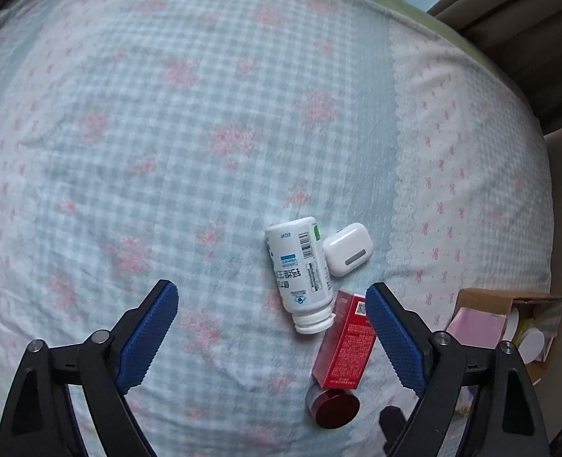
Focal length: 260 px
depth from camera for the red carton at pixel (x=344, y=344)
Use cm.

23.6

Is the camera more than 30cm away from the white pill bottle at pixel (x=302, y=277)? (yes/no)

no

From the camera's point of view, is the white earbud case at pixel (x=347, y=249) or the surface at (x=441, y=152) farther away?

surface at (x=441, y=152)

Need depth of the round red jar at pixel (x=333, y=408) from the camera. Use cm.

23.0

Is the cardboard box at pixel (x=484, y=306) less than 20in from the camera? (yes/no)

yes

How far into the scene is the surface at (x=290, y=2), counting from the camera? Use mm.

278

